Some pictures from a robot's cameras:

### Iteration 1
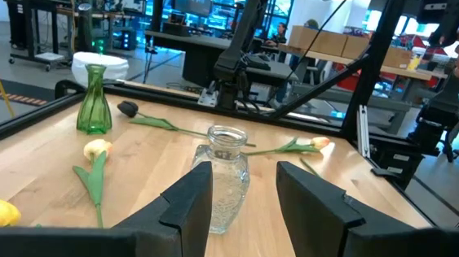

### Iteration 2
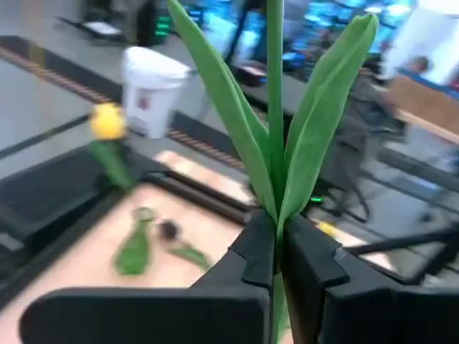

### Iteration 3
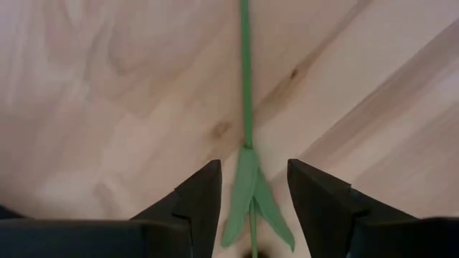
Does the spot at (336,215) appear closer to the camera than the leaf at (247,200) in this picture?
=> yes
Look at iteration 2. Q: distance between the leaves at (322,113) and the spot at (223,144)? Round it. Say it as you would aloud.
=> two hundred eighty-eight centimetres
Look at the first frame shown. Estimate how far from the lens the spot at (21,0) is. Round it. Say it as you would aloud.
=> three hundred fifty centimetres
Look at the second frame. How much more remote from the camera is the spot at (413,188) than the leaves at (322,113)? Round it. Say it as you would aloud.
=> two hundred sixty-six centimetres
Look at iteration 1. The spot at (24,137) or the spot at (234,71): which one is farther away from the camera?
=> the spot at (234,71)
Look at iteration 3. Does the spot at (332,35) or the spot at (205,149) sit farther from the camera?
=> the spot at (205,149)
